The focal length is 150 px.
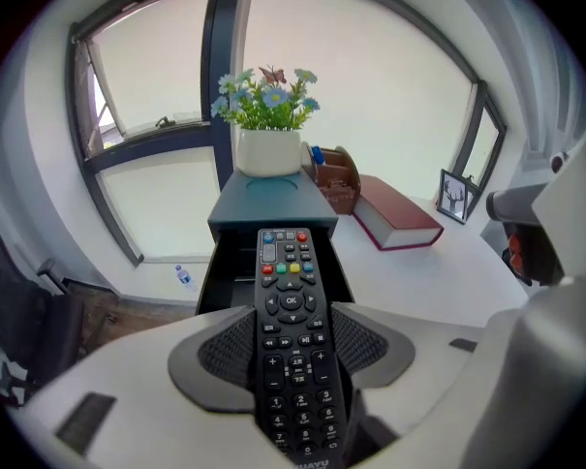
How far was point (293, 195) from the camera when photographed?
8.00 inches

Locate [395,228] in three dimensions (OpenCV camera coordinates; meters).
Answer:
(0.162, -0.010, 0.204)

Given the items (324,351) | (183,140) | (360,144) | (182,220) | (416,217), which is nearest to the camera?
(324,351)

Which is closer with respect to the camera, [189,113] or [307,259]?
[307,259]

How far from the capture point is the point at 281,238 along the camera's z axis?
0.123 metres

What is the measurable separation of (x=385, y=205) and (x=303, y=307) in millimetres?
262

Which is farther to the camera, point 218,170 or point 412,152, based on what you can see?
point 412,152

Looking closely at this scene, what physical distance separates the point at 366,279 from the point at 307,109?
12.27 inches

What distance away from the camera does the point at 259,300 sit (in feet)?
0.322

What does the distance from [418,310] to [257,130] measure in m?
0.360

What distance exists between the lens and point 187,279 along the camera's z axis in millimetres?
707

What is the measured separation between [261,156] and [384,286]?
0.908 feet

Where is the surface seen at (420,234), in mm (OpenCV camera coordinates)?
(247, -1, 231)

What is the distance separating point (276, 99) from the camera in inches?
6.35

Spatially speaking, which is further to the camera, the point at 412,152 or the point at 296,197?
the point at 412,152

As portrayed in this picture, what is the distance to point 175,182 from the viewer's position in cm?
62.4

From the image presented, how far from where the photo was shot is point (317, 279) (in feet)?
0.349

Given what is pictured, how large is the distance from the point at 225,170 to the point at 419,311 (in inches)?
30.01

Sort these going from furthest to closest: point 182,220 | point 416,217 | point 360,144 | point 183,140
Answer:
point 182,220, point 360,144, point 183,140, point 416,217

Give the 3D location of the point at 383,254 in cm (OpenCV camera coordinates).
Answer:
(15.6, 3.4, 23.0)

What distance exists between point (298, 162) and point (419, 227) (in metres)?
0.256

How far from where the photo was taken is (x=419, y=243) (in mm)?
253

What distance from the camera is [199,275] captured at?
0.866 meters
